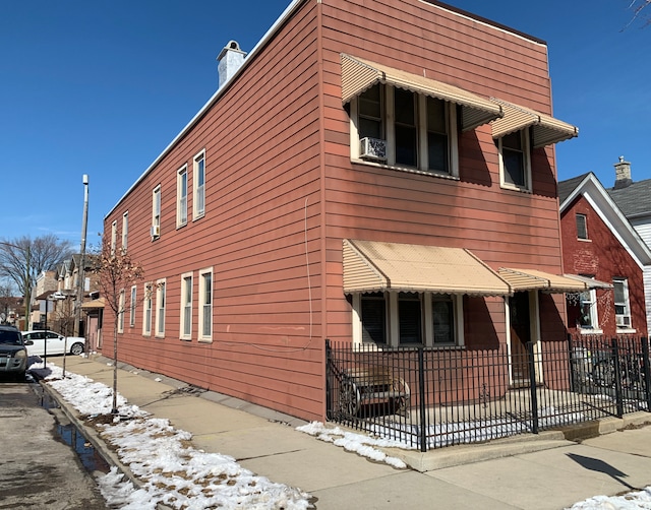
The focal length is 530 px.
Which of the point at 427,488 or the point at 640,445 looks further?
the point at 640,445

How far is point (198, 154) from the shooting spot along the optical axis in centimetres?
1518

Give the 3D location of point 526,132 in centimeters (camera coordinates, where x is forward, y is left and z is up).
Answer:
(1205, -458, 280)

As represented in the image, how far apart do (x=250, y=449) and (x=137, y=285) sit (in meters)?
14.4

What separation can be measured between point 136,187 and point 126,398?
1164 centimetres

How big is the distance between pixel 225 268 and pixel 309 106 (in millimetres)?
5020

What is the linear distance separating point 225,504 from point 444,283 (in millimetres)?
4860

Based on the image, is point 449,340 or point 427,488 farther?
point 449,340

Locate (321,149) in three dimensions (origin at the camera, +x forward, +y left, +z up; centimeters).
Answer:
(899, 6, 179)

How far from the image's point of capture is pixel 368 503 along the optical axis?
5273 millimetres

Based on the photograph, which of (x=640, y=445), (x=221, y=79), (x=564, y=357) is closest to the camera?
(x=640, y=445)

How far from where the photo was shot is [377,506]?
518 cm

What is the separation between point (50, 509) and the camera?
551 cm

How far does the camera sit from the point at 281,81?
10633 mm

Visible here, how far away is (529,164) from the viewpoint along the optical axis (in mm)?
12062

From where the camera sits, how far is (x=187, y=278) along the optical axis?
1567 centimetres

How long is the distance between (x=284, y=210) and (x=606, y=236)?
13.0 m

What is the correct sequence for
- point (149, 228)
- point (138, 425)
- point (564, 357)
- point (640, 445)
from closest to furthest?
point (640, 445), point (138, 425), point (564, 357), point (149, 228)

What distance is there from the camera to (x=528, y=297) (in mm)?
11719

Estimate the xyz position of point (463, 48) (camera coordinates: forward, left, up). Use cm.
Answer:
(1137, -297, 445)

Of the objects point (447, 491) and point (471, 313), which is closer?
point (447, 491)

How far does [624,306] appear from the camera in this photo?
58.9ft

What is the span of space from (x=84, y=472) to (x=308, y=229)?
16.4 ft
